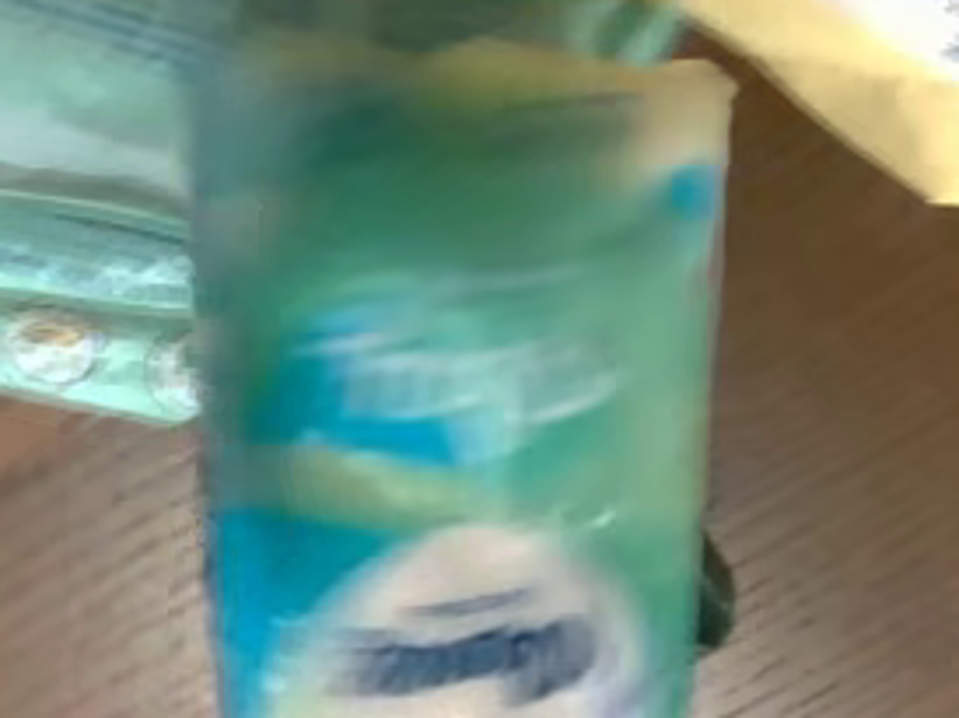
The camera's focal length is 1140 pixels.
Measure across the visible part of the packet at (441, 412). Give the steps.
Actual size ≈ 4.6 cm
Opposite edges: (207, 408), (704, 417)
Apparent size = √((704 - 207)² + (417 - 408)²) = 497 px
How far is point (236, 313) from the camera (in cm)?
9.8
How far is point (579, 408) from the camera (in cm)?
10.0
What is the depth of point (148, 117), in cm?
14.1
